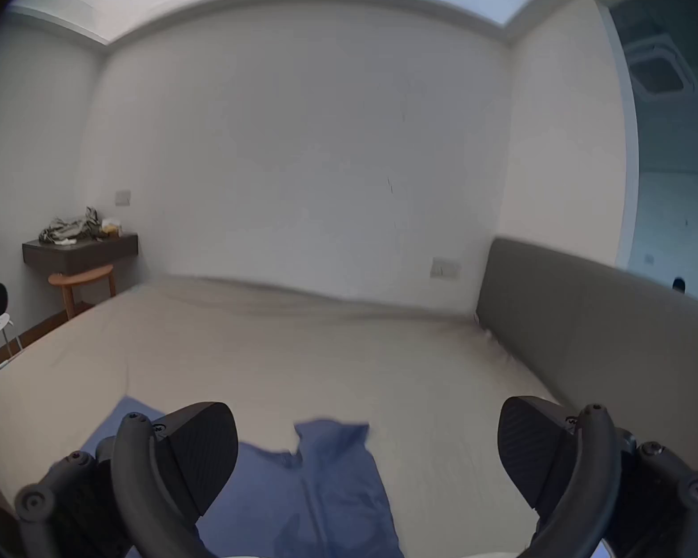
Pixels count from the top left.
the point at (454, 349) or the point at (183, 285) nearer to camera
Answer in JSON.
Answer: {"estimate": "point at (454, 349)"}
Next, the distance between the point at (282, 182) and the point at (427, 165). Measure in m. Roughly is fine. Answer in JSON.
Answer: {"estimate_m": 0.8}
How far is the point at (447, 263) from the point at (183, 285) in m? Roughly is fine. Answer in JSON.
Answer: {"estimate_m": 1.5}
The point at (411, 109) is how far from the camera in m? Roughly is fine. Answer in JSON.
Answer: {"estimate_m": 1.2}
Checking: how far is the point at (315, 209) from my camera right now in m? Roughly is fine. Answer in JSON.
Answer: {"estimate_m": 1.3}
